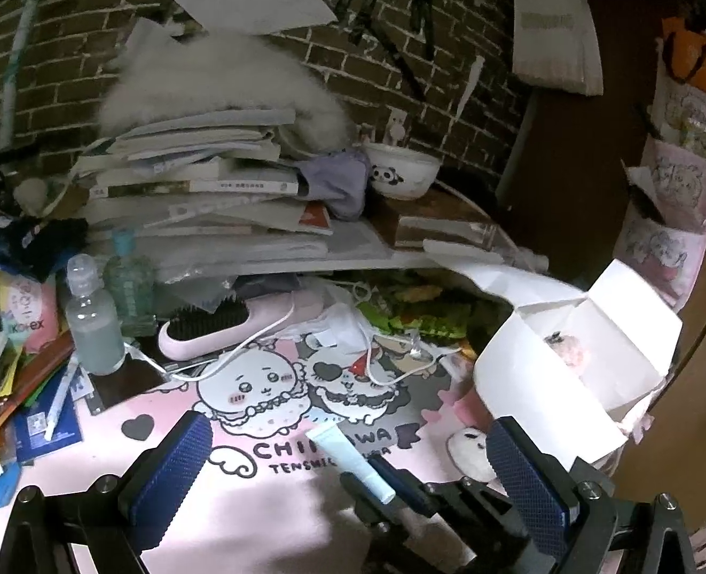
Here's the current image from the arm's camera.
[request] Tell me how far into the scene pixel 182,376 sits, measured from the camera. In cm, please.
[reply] 26.3cm.
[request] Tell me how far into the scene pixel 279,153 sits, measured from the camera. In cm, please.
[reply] 38.5cm.
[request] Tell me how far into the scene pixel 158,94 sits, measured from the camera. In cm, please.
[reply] 31.1cm.
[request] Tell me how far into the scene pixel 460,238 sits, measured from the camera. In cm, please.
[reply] 43.1cm.
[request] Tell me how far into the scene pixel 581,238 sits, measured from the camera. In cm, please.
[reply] 57.9cm.
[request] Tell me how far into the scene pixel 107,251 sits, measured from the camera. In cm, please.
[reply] 25.3cm.
